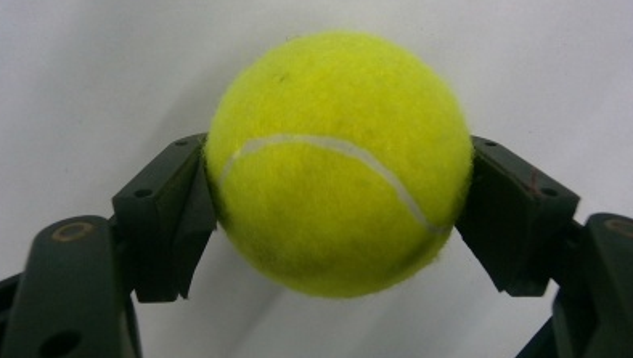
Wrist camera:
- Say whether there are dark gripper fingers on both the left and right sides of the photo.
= Yes, on both sides
- Which sits closer to the camera, the yellow tennis ball at 339,161 or pixel 418,10, in this frame?
= yellow tennis ball at 339,161
- What's the camera's distance to pixel 32,114? Give it in m.
= 0.110
- Which is closest to the camera between pixel 548,76 and pixel 21,328?
= pixel 21,328
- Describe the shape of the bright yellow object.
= The bright yellow object is round, like a sphere.
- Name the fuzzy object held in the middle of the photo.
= A tennis ball
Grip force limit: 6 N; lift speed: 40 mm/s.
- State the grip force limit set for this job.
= The grip force limit is 6 N.
- From where this photo was taken, how far away is pixel 314,20? Give it in m.
= 0.117
